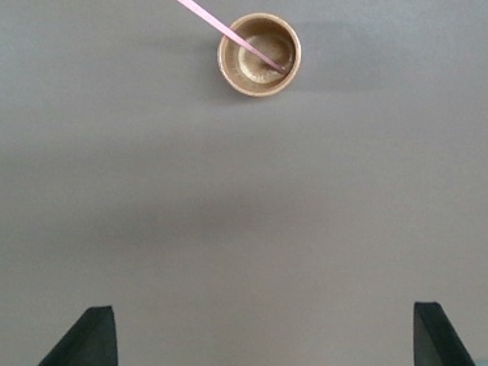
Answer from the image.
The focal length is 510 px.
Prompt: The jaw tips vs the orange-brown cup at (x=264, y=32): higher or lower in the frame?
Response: lower

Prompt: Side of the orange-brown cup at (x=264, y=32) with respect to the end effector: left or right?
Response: left

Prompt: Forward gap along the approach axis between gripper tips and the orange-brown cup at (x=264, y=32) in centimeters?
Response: approx. 40.3cm

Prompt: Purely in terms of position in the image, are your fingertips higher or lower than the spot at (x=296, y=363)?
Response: higher

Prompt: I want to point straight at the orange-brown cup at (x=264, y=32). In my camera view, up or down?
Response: up

